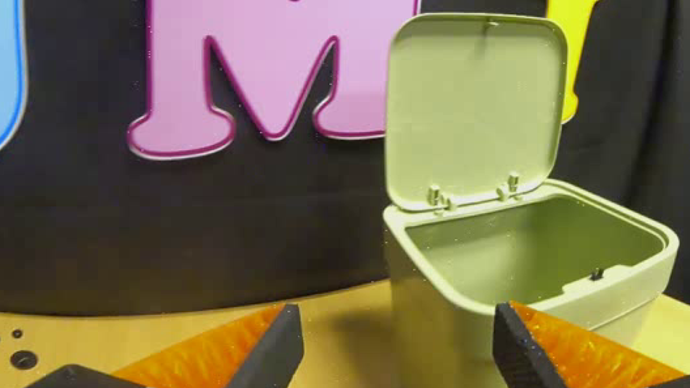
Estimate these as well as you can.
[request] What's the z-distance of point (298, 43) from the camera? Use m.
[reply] About 0.408 m from the camera.
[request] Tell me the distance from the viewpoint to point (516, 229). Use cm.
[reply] Approximately 42.1 cm.
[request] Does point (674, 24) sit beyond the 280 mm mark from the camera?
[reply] Yes
